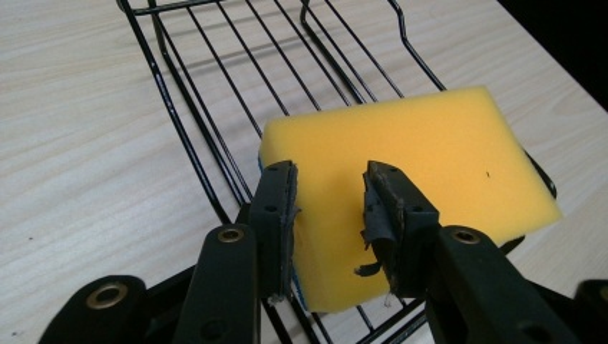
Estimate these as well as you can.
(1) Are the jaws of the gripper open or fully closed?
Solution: The jaws are open, with a gap between them.
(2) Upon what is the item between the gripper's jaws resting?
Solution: It is resting on a black wire rack.
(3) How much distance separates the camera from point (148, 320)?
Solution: The depth is 6.1 centimeters.
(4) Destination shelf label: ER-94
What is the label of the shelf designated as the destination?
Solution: ER-94
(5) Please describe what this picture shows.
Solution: The picture shows a black gripper positioned over a yellow sponge on a black wire rack, which stands on a light wood-grain surface.
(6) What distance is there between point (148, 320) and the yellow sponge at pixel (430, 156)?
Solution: About 12.0 centimeters, straight-line.
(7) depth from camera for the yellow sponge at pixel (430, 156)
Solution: Looks like 13.6 centimeters.
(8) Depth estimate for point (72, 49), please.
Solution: It's about 18.5 centimeters away.
